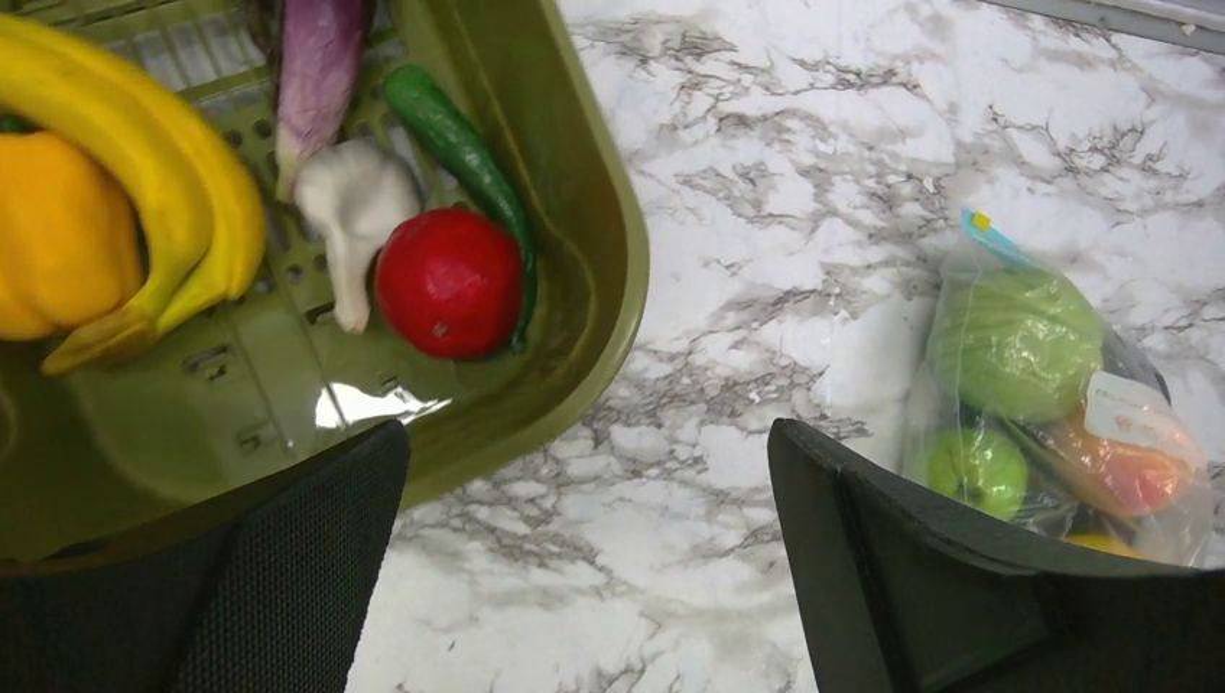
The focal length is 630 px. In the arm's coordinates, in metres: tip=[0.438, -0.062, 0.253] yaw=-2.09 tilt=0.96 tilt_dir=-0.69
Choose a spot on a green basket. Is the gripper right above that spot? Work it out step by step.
Green basket: at (137, 436)
Going straight down, the gripper lands at: (549, 420)
Error right in the image ≈ -0.190 m
Error up in the image ≈ -0.013 m
Image right, in the arm's axes = (cos(yaw), sin(yaw)) = (cos(-2.09), sin(-2.09)) = (-0.496, -0.868)
Image up, in the arm's axes = (-sin(yaw), cos(yaw)) = (0.868, -0.496)
Move = error right × image right + error up × image up = -0.190 × (-0.496, -0.868) + (-0.013) × (0.868, -0.496) = (0.083, 0.171) m
Target = tip + move = (0.438, -0.062) + (0.083, 0.171) = (0.521, 0.109) m
Distance to move = √(0.083² + 0.171²) = 0.190 m
Lined up (within 0.02 m)? 0.190 ≥ 0.02, so no
